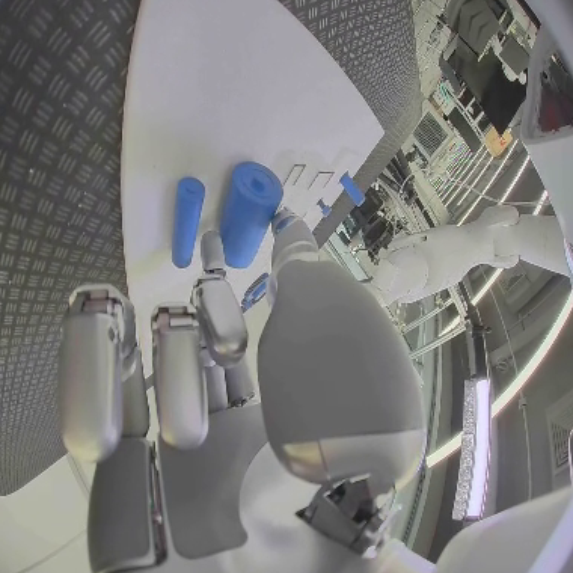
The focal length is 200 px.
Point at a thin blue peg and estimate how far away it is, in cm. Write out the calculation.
Location: (189, 219)
Edges: (178, 267), (193, 178)
Apparent span = sqrt((193 - 178)^2 + (267 - 178)^2) = 90 px
True span: about 4.8 cm
Distance from the camera = focal length * true span / apparent span = 200 * 4.8 / 90 = 10.7 cm
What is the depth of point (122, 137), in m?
0.062
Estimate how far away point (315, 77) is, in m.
0.102
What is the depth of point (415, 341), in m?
1.971
